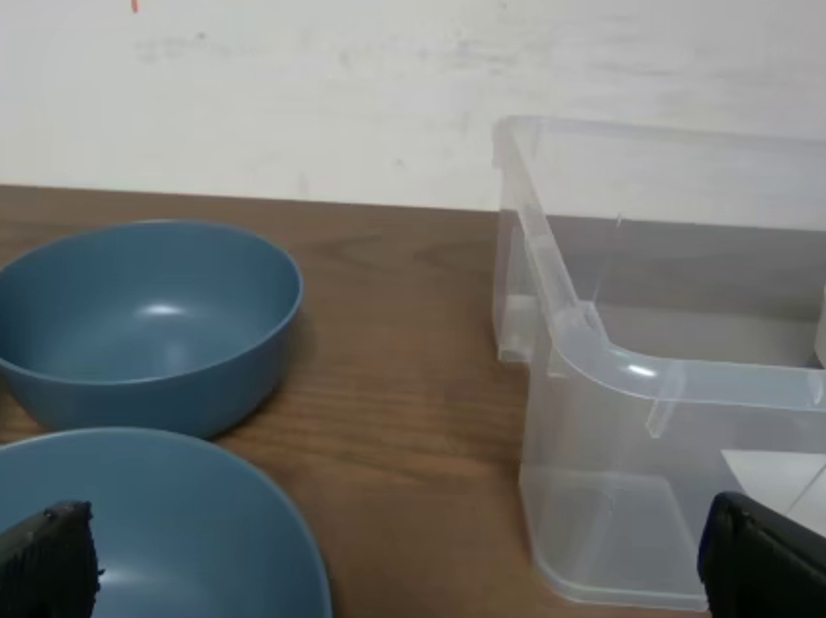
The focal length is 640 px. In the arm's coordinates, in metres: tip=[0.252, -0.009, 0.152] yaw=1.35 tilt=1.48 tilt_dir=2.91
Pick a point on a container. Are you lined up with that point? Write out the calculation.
Container: pixel (680, 233)
Where the gripper would land, going straight down: below the picture
Gap right in the picture ≈ 0.214 m
Gap up in the picture ≈ 0.339 m
Picture right, in the arm's axes = (cos(yaw), sin(yaw)) = (cos(1.35), sin(1.35)) = (0.219, 0.976)
Picture up, in the arm's axes = (-sin(yaw), cos(yaw)) = (-0.976, 0.219)
Move = gap right × picture right + gap up × picture up = 0.214 × (0.219, 0.976) + 0.339 × (-0.976, 0.219) = (-0.284, 0.283) m
Goal = tip + move = (0.252, -0.009) + (-0.284, 0.283) = (-0.032, 0.274) m
Distance to move = √((-0.284)² + 0.283²) = 0.401 m
Lined up (within 0.02 m)? 0.401 ≥ 0.02, so no
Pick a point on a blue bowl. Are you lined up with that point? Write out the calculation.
Blue bowl: pixel (132, 321)
Where the gripper would land, going straight down: below the picture
Gap right in the picture ≈ -0.146 m
Gap up in the picture ≈ 0.274 m
Picture right, in the arm's axes = (cos(yaw), sin(yaw)) = (cos(1.35), sin(1.35)) = (0.219, 0.976)
Picture up, in the arm's axes = (-sin(yaw), cos(yaw)) = (-0.976, 0.219)
Move = gap right × picture right + gap up × picture up = -0.146 × (0.219, 0.976) + 0.274 × (-0.976, 0.219) = (-0.299, -0.082) m
Goal = tip + move = (0.252, -0.009) + (-0.299, -0.082) = (-0.047, -0.091) m
Distance to move = √((-0.299)² + (-0.082)²) = 0.310 m
Lined up (within 0.02 m)? 0.310 ≥ 0.02, so no
